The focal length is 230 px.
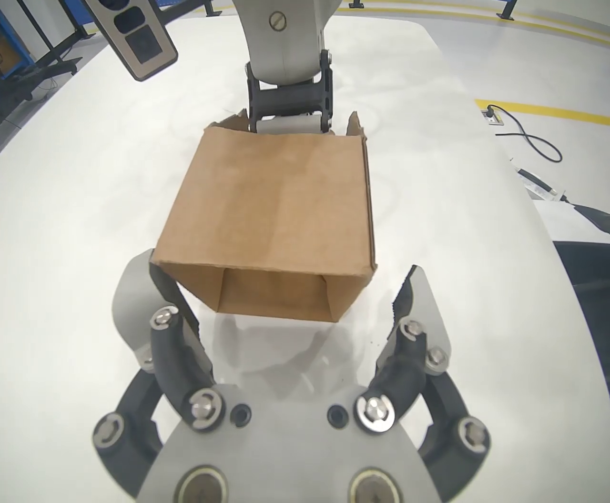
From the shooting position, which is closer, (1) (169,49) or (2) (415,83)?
(1) (169,49)

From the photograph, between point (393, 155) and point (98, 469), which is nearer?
point (98, 469)

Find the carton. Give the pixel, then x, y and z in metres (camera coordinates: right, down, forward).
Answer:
[271,209], at (-0.008, -0.019, 0.097)

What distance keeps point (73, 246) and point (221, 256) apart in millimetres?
183

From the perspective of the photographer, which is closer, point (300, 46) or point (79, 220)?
point (300, 46)

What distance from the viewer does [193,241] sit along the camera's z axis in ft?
0.30

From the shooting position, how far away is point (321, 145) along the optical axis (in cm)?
11.4

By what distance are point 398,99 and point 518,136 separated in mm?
1374

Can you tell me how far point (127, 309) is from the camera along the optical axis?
79 mm

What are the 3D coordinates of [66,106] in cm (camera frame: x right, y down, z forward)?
(-31.3, -20.8, 28.8)

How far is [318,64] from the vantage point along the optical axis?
0.12 metres

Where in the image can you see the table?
(71, 200)

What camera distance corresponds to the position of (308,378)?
5.27 inches

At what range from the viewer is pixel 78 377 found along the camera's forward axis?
135 millimetres

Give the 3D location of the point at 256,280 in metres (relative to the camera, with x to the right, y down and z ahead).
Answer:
(-0.024, 0.017, 0.160)

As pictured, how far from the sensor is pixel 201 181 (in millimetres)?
105

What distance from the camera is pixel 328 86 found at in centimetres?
12.3

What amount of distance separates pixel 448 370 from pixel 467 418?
8.7 cm

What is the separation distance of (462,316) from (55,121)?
0.49m
